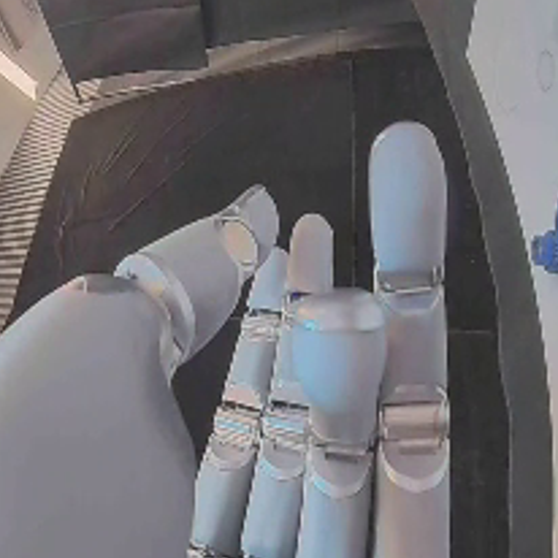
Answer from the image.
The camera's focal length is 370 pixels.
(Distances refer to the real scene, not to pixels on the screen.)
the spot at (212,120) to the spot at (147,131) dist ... 22.2cm
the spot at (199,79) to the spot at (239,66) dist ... 14.0cm
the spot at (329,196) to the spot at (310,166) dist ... 9.2cm
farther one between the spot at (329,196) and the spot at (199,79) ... the spot at (199,79)
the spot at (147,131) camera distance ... 110.5cm
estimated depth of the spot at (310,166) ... 93.2cm
